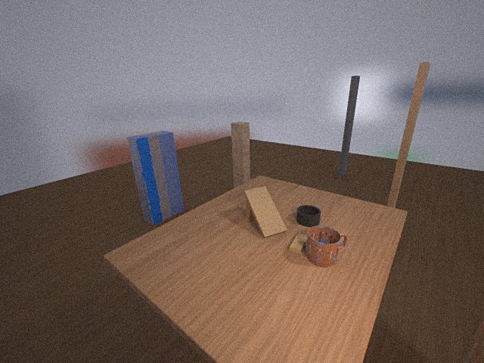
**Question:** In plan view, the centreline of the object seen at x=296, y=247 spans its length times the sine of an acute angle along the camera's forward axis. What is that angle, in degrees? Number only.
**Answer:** 59

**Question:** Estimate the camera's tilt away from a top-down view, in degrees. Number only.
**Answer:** 68

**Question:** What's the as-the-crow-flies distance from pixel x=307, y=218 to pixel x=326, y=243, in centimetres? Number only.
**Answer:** 23.1

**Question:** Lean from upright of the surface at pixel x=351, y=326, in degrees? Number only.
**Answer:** 90

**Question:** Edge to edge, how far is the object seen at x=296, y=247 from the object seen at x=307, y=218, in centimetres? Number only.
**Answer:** 8.1

